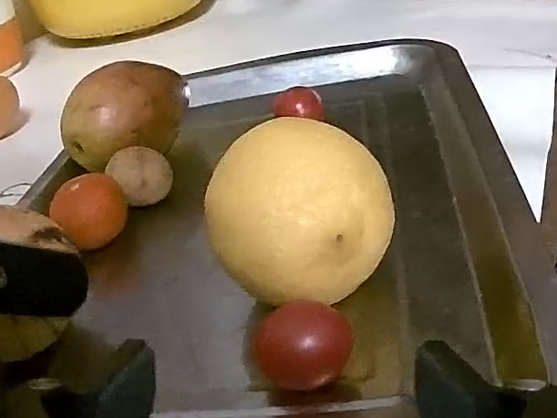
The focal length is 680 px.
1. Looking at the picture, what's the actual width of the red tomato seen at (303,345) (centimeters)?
Around 2.5 centimeters
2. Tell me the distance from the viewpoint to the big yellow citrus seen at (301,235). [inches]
Around 7.1 inches
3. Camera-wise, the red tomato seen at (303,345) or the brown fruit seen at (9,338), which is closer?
The red tomato
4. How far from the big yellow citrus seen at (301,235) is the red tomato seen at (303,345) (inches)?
Around 1.2 inches
